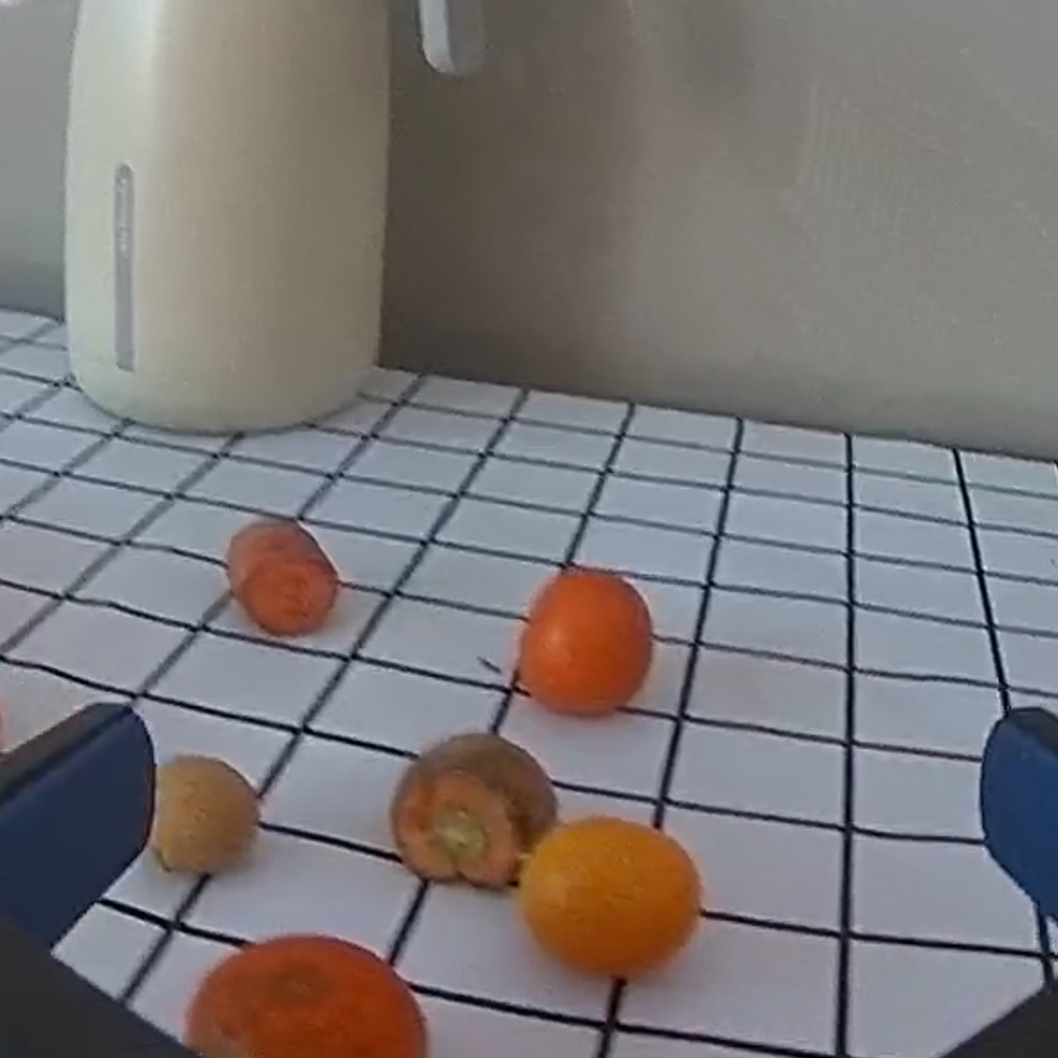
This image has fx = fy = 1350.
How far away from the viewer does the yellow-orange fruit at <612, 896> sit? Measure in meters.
0.259 meters
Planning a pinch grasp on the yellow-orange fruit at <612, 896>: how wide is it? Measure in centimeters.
3.7 centimeters
